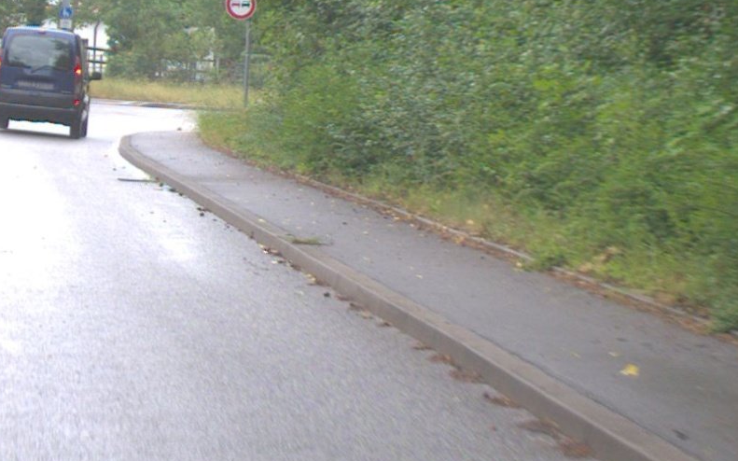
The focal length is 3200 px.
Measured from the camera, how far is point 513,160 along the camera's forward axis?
84.2ft

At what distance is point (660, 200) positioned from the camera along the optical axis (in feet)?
65.4

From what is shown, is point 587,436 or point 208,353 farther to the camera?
point 208,353

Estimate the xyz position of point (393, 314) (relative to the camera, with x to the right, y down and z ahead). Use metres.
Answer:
(0.14, 0.47, 18.31)

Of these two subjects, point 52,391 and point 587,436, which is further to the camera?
point 52,391

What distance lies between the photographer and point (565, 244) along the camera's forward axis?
2120 centimetres

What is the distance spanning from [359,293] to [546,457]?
297 inches

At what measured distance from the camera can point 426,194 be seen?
28196mm

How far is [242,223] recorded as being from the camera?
2669 centimetres

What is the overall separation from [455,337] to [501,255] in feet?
18.5

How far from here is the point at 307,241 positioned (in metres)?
23.7

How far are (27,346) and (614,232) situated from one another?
5.93 meters

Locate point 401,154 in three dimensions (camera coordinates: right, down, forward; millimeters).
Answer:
(327, -756, 32030)

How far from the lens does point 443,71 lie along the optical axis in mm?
30973

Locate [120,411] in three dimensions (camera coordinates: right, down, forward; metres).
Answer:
(-1.00, 0.73, 12.94)

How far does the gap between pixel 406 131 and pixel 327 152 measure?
5103mm

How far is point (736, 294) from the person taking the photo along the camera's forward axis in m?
16.7

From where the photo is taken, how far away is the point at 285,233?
25147 mm

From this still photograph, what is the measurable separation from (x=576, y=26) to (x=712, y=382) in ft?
43.3

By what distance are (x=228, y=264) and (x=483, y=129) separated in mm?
5552

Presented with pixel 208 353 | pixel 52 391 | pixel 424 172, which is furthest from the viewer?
pixel 424 172

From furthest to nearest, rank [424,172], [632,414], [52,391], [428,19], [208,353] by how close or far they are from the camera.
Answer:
[428,19]
[424,172]
[208,353]
[52,391]
[632,414]
